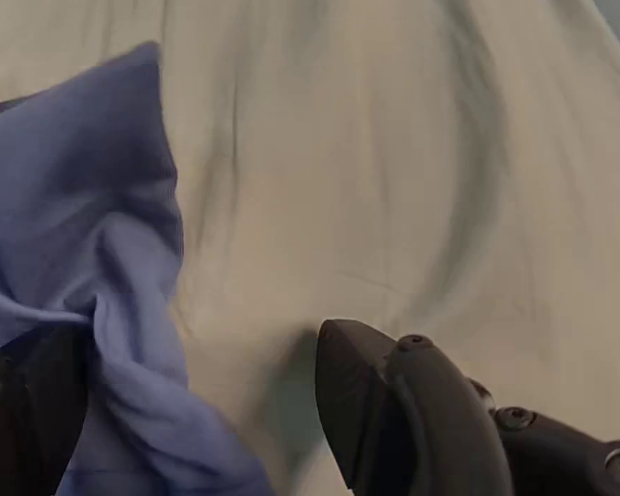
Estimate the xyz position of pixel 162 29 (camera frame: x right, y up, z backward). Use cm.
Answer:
(-4.8, 7.4, -11.6)

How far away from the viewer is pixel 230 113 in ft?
0.380

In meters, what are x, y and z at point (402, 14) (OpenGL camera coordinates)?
(0.043, 0.091, -0.145)

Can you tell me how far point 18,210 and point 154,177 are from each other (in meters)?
0.041

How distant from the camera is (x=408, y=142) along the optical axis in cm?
13.0

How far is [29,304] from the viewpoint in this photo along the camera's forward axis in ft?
0.324

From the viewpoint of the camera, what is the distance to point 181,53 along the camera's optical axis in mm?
116

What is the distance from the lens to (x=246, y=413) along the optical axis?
99 mm

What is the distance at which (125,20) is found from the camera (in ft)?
0.373

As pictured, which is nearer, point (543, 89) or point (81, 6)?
point (81, 6)

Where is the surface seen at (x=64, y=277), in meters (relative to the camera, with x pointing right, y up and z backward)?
(-0.069, -0.011, -0.103)

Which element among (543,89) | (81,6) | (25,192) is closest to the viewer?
(25,192)

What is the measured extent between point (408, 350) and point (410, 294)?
0.027 m

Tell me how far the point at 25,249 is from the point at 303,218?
3.17 inches

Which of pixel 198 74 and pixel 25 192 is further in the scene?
pixel 198 74

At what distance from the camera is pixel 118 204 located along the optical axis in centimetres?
10.8

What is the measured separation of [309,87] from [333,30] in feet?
0.098

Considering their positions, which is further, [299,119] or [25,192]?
[299,119]

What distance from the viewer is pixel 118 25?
0.113m

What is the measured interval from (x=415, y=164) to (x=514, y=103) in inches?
2.46

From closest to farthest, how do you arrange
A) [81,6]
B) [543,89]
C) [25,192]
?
[25,192]
[81,6]
[543,89]

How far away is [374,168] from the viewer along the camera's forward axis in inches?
4.89

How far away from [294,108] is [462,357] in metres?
0.093
